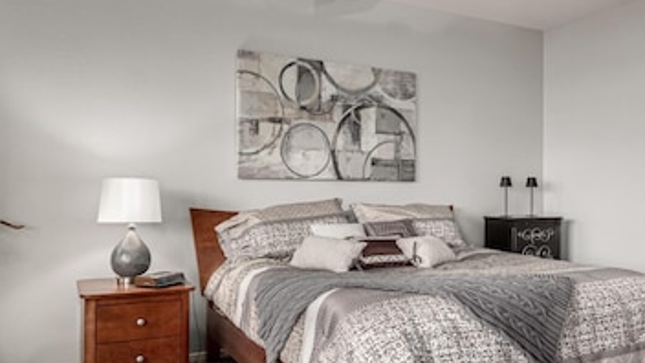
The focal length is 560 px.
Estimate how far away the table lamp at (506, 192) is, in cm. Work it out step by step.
Edges: (506, 175), (506, 217)
Actual span ≈ 38.5 cm
Apparent span = 217 − 175 = 42 px
Distance from the camera = focal length × actual span ÷ apparent span = 560 × 38.5 ÷ 42 = 513.3 cm
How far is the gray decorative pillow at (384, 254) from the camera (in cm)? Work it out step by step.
Edges: (357, 263), (408, 259)
Actual span ≈ 30.7 cm
Apparent span = √((408 − 357)² + (263 − 259)²) = 51 px
Distance from the camera = focal length × actual span ÷ apparent span = 560 × 30.7 ÷ 51 = 337.1 cm
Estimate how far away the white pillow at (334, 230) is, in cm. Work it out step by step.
Edges: (310, 230), (364, 231)
Actual span ≈ 35.4 cm
Apparent span = √((364 − 310)² + (231 − 230)²) = 54 px
Distance from the camera = focal length × actual span ÷ apparent span = 560 × 35.4 ÷ 54 = 367.1 cm
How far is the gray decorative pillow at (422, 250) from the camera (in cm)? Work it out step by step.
Edges: (403, 254), (453, 250)
Actual span ≈ 30.7 cm
Apparent span = √((453 − 403)² + (254 − 250)²) = 50 px
Distance from the camera = focal length × actual span ÷ apparent span = 560 × 30.7 ÷ 50 = 343.8 cm
